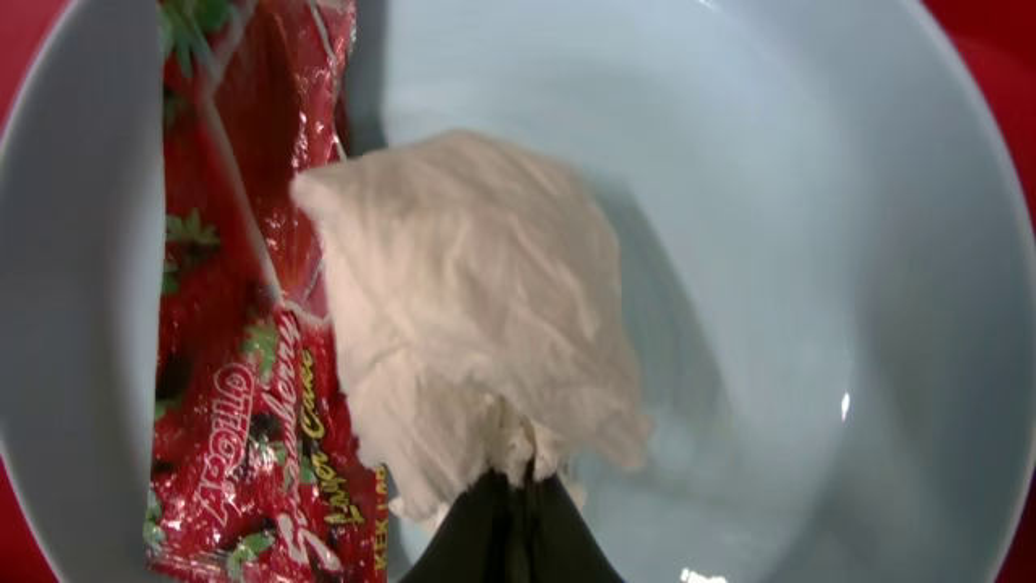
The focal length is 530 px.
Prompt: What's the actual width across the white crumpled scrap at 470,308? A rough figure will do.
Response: around 0.05 m

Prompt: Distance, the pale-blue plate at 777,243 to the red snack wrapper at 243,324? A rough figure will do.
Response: around 0.10 m

